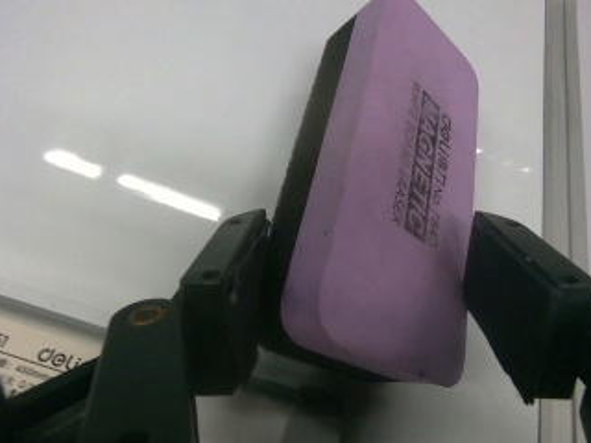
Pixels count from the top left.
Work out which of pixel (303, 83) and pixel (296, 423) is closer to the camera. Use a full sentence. Comparing how far pixel (303, 83) and pixel (296, 423) are from the camera, the nearer is pixel (296, 423).
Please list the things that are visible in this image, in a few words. Whiteboard eraser, black gripper fingers, white glossy board, printed label.
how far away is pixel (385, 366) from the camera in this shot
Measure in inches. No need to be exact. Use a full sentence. Pixel (385, 366) sits 3 inches from the camera.
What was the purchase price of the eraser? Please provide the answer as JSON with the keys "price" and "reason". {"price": null, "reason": "The purchase price cannot be determined from the photo."}
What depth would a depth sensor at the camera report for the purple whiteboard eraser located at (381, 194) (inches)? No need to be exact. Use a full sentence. Judging by eye, the purple whiteboard eraser located at (381, 194) is 3 inches from the camera.
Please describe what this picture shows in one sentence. A purple and black magnetic whiteboard eraser is positioned between two black gripper fingers in front of a glossy white surface.
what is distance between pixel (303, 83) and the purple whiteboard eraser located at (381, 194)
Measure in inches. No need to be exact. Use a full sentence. In the real scene, pixel (303, 83) and the purple whiteboard eraser located at (381, 194) are separated by 4 inches, point to point.
